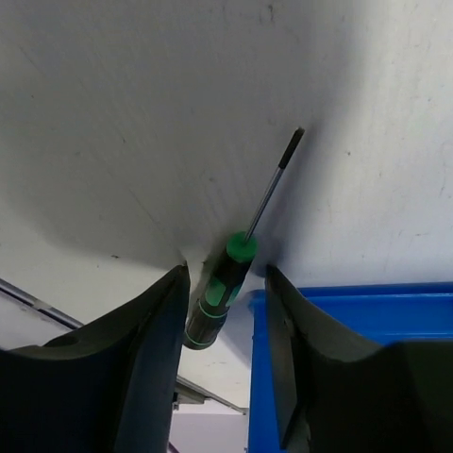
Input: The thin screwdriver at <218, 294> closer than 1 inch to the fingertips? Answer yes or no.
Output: Yes
